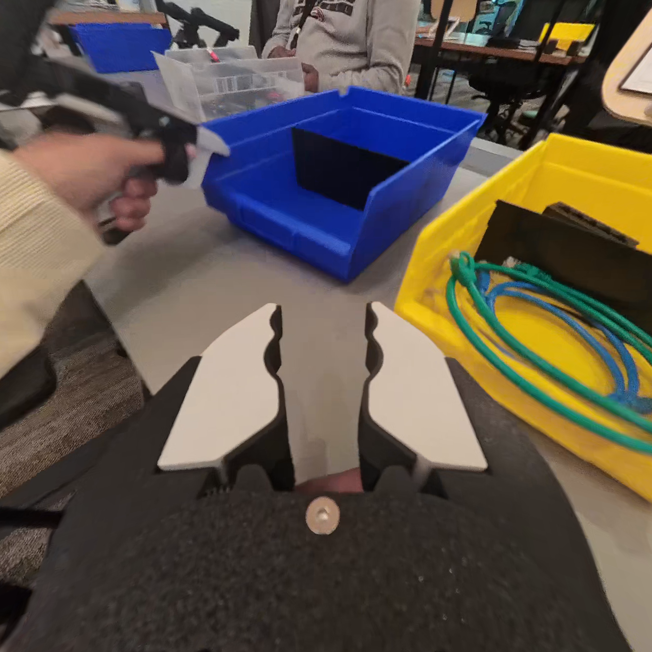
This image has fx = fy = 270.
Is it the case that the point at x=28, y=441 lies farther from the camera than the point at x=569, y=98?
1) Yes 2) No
2)
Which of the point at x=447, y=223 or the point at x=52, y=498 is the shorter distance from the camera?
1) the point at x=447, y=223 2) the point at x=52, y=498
1)
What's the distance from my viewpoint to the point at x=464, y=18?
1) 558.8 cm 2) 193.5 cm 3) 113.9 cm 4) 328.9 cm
2)
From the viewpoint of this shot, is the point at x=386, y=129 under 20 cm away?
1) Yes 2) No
2)
